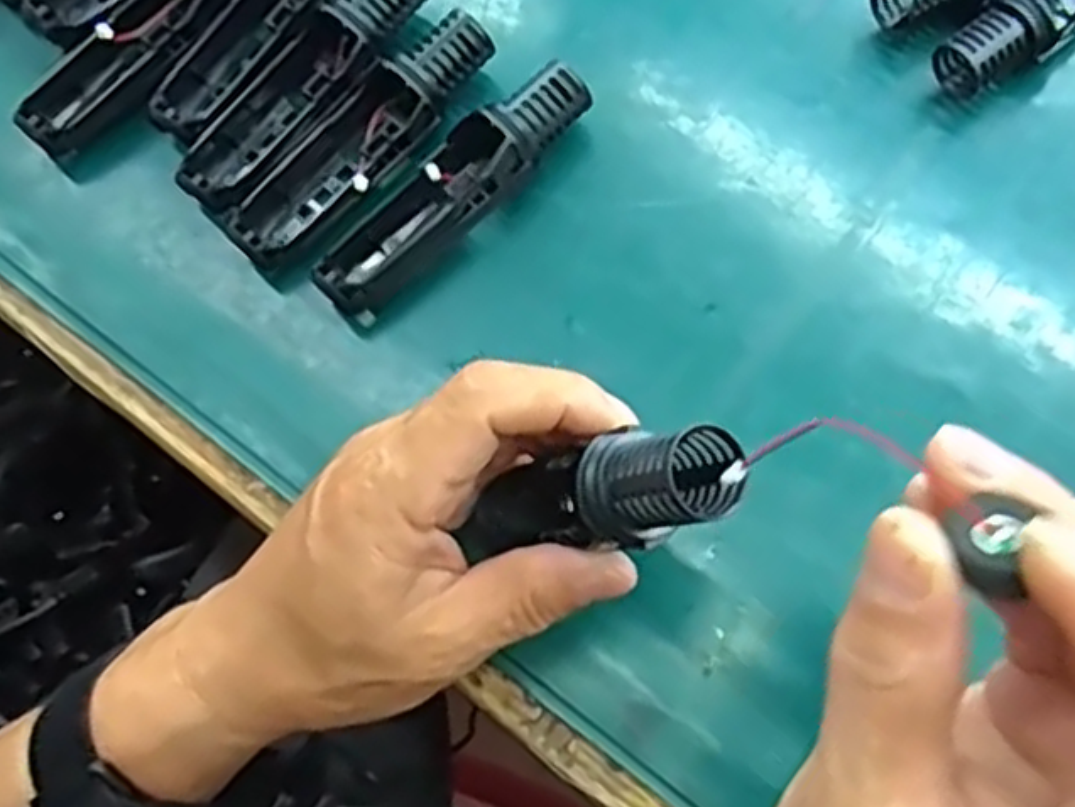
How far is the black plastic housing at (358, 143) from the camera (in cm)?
40.2
